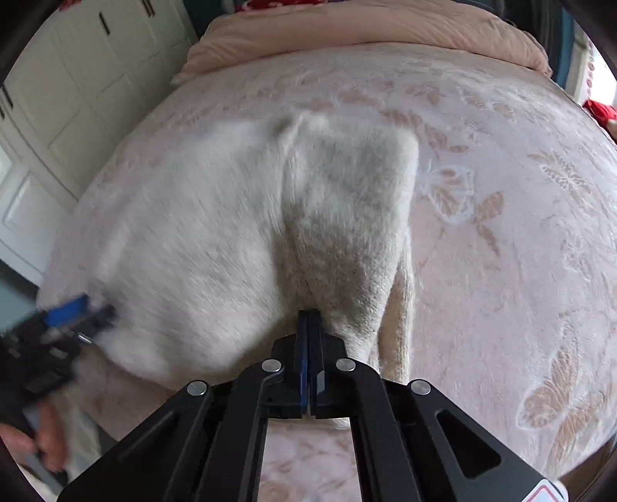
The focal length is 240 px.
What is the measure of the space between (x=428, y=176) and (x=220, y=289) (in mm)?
211

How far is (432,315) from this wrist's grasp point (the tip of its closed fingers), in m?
0.085

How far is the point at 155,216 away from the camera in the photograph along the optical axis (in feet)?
0.449

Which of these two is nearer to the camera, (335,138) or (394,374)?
(394,374)

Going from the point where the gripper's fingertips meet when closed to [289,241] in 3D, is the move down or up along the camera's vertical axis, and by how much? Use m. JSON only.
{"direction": "up", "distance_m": 0.046}

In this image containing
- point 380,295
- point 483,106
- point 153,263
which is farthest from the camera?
point 483,106

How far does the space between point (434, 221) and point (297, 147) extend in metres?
0.126

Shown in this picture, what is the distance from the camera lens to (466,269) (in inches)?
6.16

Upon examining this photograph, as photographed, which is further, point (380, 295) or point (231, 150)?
point (231, 150)

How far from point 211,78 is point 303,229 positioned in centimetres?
81.1

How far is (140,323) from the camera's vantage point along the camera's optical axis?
11.3 centimetres

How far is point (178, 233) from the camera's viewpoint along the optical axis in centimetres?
12.7

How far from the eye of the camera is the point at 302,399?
0.068m

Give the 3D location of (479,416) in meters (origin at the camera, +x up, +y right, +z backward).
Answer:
(-0.104, 0.114, -0.104)

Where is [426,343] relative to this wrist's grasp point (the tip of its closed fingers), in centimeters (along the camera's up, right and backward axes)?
(-1.9, 7.6, -0.9)

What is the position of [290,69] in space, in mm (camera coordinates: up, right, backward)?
(472, -48, -452)

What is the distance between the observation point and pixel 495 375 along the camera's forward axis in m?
0.114

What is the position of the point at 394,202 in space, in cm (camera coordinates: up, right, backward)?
(2.9, 4.3, -11.4)

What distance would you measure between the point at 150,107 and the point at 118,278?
1.629 m

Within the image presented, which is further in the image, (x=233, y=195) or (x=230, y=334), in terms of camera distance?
(x=233, y=195)

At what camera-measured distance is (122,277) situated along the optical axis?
0.393ft

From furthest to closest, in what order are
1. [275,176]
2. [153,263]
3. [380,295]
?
[275,176]
[153,263]
[380,295]

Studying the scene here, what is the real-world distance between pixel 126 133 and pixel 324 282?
155.1 cm

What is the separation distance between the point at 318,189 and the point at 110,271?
0.498 feet

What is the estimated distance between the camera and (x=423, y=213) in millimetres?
187

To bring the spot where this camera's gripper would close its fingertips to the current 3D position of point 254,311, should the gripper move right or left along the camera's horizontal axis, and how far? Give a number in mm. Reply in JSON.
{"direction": "left", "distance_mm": 28}

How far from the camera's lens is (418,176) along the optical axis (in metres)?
0.208
